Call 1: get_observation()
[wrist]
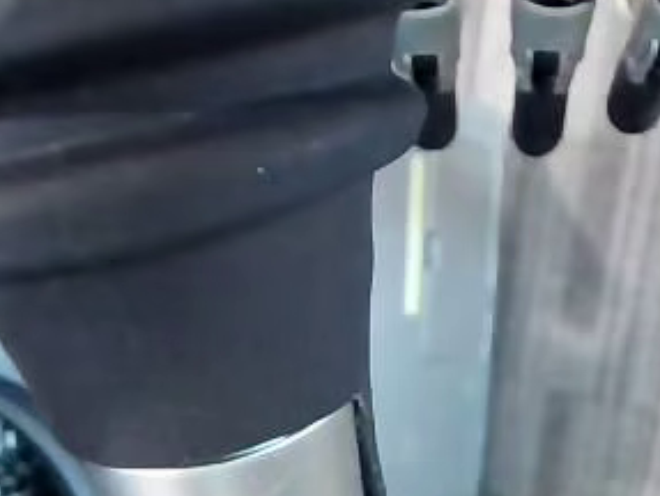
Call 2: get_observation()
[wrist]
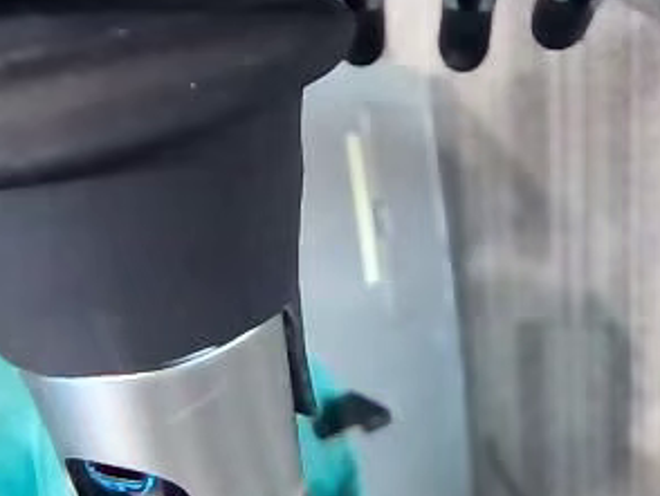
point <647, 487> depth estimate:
47.7 centimeters
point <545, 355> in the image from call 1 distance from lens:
49.5 centimeters
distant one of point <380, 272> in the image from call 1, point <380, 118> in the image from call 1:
point <380, 272> in the image from call 1
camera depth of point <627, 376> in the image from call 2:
47.2 centimeters
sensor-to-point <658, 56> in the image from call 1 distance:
12.9 centimeters
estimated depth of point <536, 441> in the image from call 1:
50.1 centimeters
